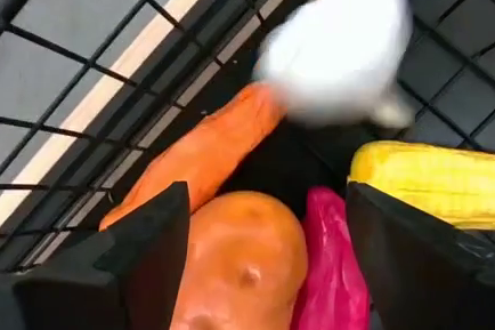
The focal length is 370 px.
If the image were wrongly displayed as its mirror image, which way would one look from the corn cob located at [477, 186] to find the red chilli located at [331, 265], right or left?
right
To slip past the corn cob located at [477, 186] without contact, should the gripper travel along the left or right part of the frame?
left
Once the picture is given a quarter turn to the right, is the white garlic located at [338, 43] positioned lower or higher than the carrot located at [199, 152]?
lower
Assuming the lens faces south, is the carrot located at [199, 152] east or west of the white garlic located at [338, 43]?
east
